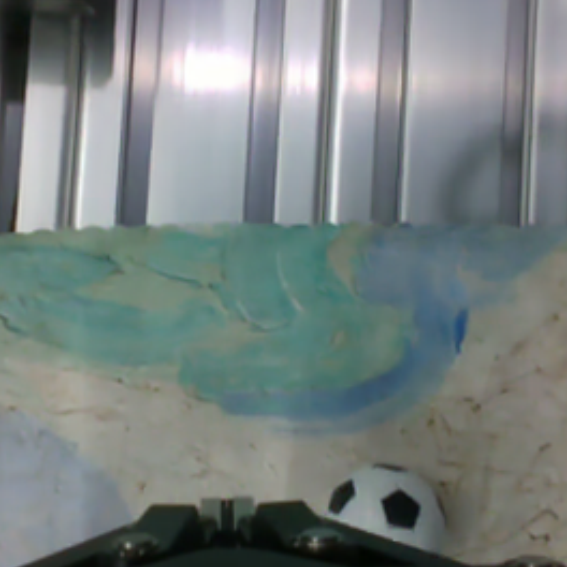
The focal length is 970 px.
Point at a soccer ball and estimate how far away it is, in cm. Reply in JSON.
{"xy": [383, 501], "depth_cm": 26.1}
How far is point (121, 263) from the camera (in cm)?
29.3
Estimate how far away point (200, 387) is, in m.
0.291
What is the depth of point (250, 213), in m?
0.298
